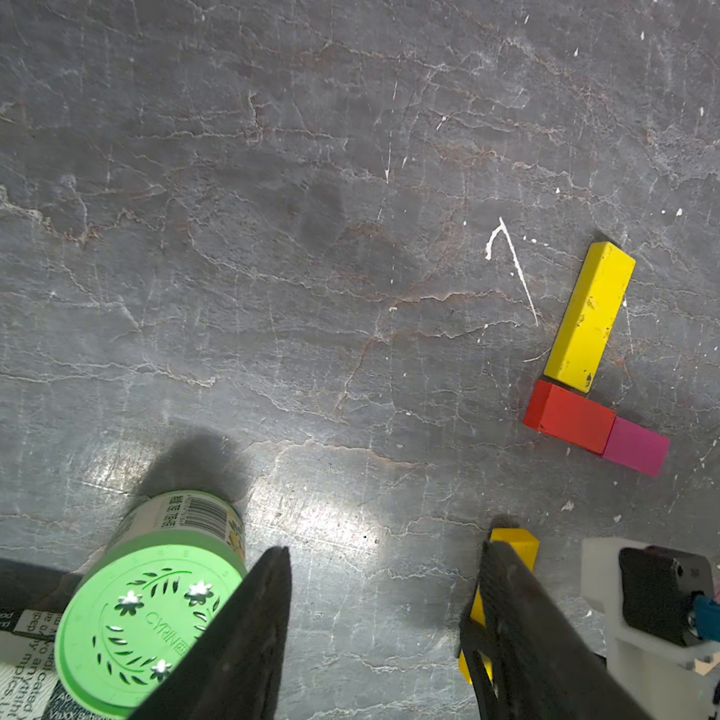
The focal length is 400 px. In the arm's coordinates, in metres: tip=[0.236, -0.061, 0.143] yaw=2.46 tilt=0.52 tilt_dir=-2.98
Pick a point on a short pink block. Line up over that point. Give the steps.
Short pink block: at (638, 448)
Spot straight below the gripper: (300, 426)
Offset right in the picture ~ 0.230 m
Offset up in the picture ~ -0.032 m
Picture right, in the arm's axes = (cos(yaw), sin(yaw)) = (cos(2.46), sin(2.46)) = (-0.777, 0.630)
Picture up, in the arm's axes = (-sin(yaw), cos(yaw)) = (-0.630, -0.777)
Move = offset right * picture right + offset up * picture up = 0.230 * (-0.777, 0.630) + (-0.032) * (-0.630, -0.777) = (-0.159, 0.170) m
Target = tip + move = (0.236, -0.061) + (-0.159, 0.170) = (0.077, 0.109) m
Distance to move = sqrt((-0.159)**2 + 0.170**2) = 0.233 m
Lined up before moving (within 0.02 m)? 0.233 >= 0.02, so no
